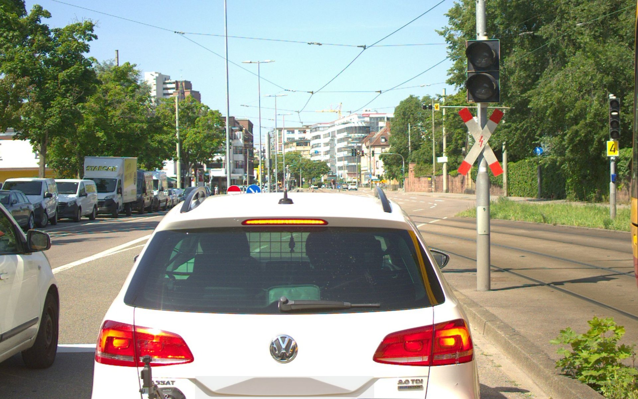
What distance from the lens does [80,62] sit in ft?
186

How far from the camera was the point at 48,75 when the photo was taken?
5485 cm

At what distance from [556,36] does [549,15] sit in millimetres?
7225

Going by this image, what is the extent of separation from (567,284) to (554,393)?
22.9 feet

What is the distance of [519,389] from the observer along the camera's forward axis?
835cm

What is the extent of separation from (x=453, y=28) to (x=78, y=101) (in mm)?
21366

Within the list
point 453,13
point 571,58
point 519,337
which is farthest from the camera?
point 453,13

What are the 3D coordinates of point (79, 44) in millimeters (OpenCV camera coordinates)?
(-11451, -7248, 54925)

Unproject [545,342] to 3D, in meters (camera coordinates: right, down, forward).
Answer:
(1.91, 1.22, 9.52)

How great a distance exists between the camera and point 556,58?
57.3 meters

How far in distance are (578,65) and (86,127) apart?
23718 mm

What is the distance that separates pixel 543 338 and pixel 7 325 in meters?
4.57

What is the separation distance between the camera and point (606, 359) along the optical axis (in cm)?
769

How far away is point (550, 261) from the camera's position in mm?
18809

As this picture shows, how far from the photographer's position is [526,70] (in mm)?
58730

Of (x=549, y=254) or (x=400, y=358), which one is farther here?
(x=549, y=254)

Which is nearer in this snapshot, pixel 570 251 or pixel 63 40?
pixel 570 251

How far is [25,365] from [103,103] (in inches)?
2198

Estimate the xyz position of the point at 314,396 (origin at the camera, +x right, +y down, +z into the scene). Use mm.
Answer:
(-8, 759, 4325)

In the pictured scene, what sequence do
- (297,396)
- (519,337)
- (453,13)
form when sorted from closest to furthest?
(297,396)
(519,337)
(453,13)

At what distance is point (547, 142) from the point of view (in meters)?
60.7

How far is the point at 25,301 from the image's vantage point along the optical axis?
8.17 metres

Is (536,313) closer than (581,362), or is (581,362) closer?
(581,362)
